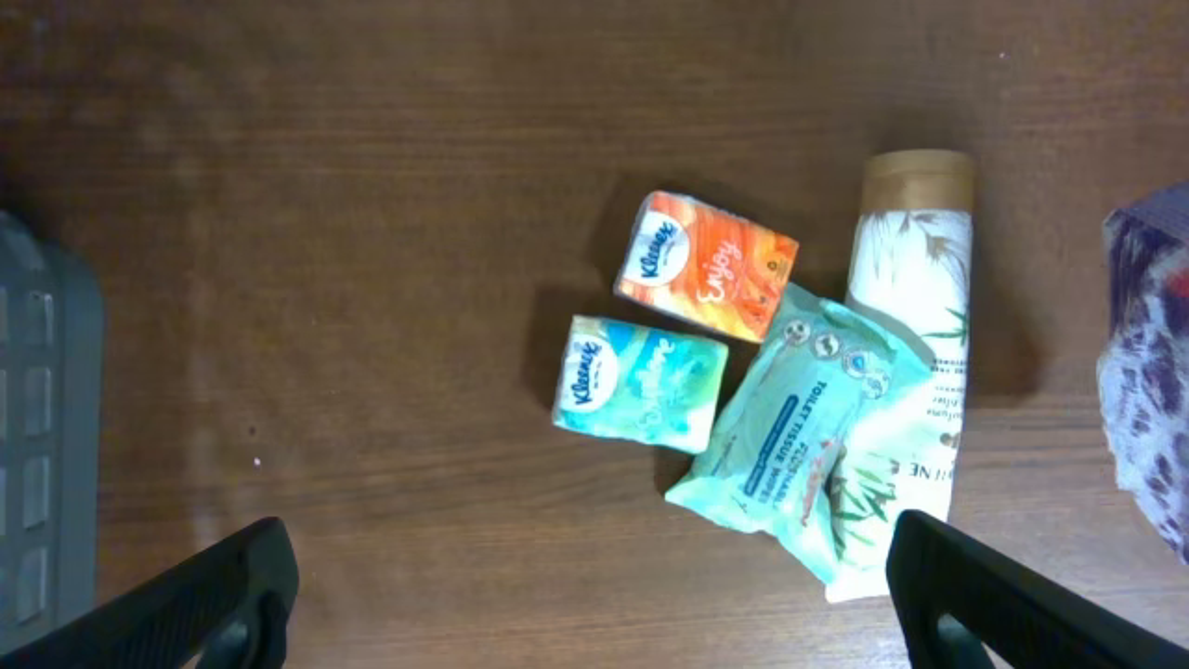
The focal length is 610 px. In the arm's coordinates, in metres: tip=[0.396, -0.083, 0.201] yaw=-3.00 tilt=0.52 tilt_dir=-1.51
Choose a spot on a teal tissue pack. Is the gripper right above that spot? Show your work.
Teal tissue pack: at (836, 368)
Going straight down, the gripper lands at: (576, 435)
Gap right in the image ≈ 0.118 m
Gap up in the image ≈ 0.031 m
Image right, in the arm's axes = (cos(yaw), sin(yaw)) = (cos(-3.00), sin(-3.00)) = (-0.990, -0.141)
Image up, in the arm's axes = (-sin(yaw), cos(yaw)) = (0.141, -0.990)
Move = gap right · image right + gap up · image up = 0.118 · (-0.990, -0.141) + 0.031 · (0.141, -0.990) = (-0.112, -0.047) m
Target = tip + move = (0.396, -0.083) + (-0.112, -0.047) = (0.284, -0.130) m
Distance to move = √((-0.112)² + (-0.047)²) = 0.121 m
Lined up (within 0.02 m)? 0.121 ≥ 0.02, so no
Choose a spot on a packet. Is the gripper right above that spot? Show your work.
Packet: at (708, 266)
Going straight down, the gripper lands at: (576, 435)
Gap right in the image ≈ 0.062 m
Gap up in the image ≈ 0.078 m
Image right, in the arm's axes = (cos(yaw), sin(yaw)) = (cos(-3.00), sin(-3.00)) = (-0.990, -0.141)
Image up, in the arm's axes = (-sin(yaw), cos(yaw)) = (0.141, -0.990)
Move = gap right · image right + gap up · image up = 0.062 · (-0.990, -0.141) + 0.078 · (0.141, -0.990) = (-0.050, -0.086) m
Target = tip + move = (0.396, -0.083) + (-0.050, -0.086) = (0.346, -0.169) m
Distance to move = √((-0.050)² + (-0.086)²) = 0.099 m
Lined up (within 0.02 m)? 0.099 ≥ 0.02, so no
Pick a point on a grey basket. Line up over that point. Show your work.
Grey basket: at (51, 303)
Going straight down, the gripper lands at: (576, 435)
Gap right in the image ≈ -0.225 m
Gap up in the image ≈ 0.056 m
Image right, in the arm's axes = (cos(yaw), sin(yaw)) = (cos(-3.00), sin(-3.00)) = (-0.990, -0.141)
Image up, in the arm's axes = (-sin(yaw), cos(yaw)) = (0.141, -0.990)
Move = gap right · image right + gap up · image up = -0.225 · (-0.990, -0.141) + 0.056 · (0.141, -0.990) = (0.231, -0.024) m
Target = tip + move = (0.396, -0.083) + (0.231, -0.024) = (0.627, -0.107) m
Distance to move = √(0.231² + (-0.024)²) = 0.232 m
Already lined up (within 0.02 m)? 0.232 ≥ 0.02, so no
